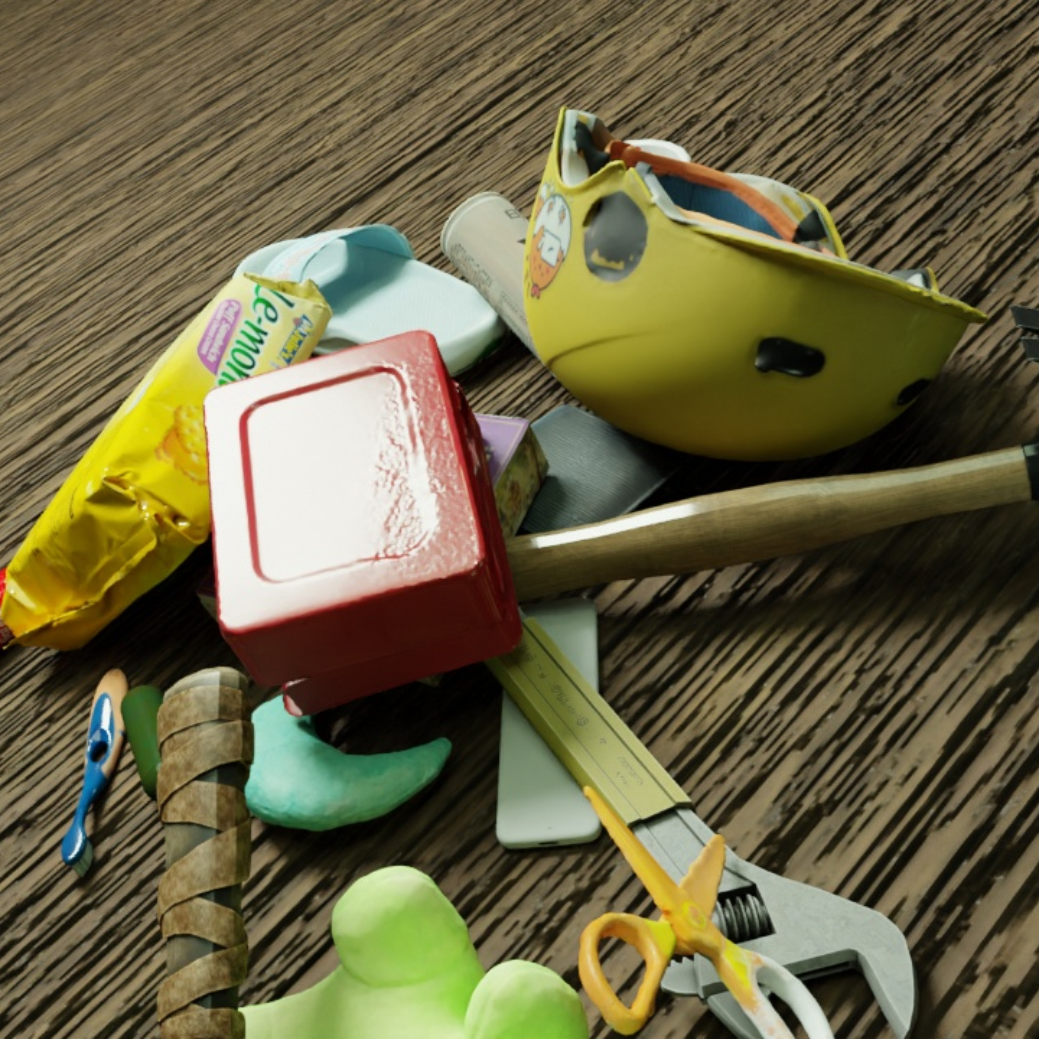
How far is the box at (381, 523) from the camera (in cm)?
62.8
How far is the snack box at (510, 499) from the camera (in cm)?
71.0
